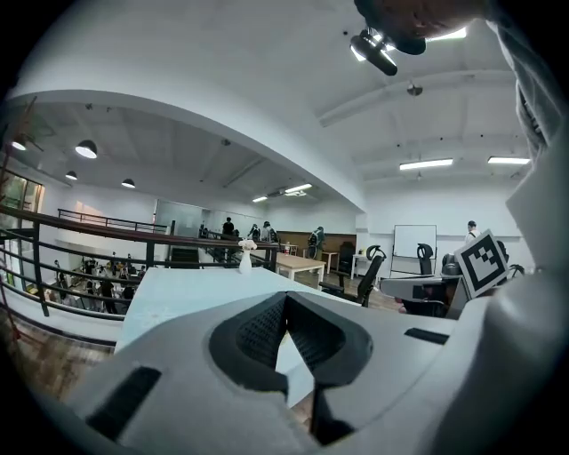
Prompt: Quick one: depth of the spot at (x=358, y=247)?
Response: Roughly 414.3 centimetres

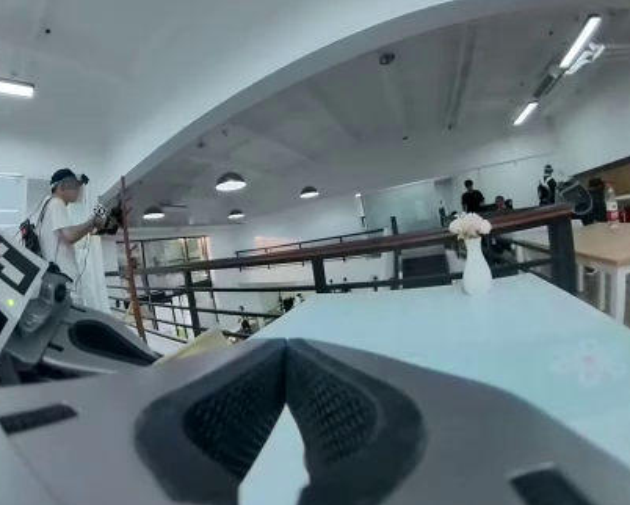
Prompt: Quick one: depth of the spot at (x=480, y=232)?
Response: Roughly 72.6 centimetres

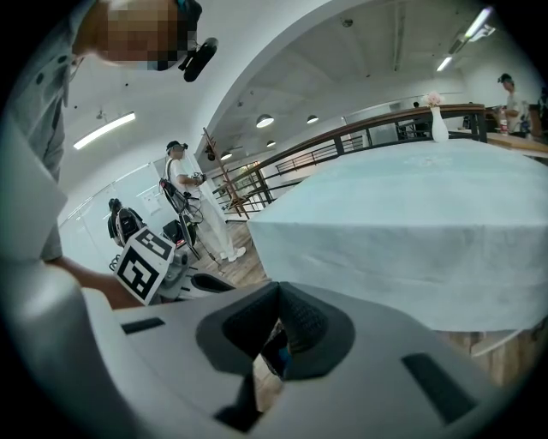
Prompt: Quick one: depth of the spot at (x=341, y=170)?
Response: Roughly 49.7 centimetres

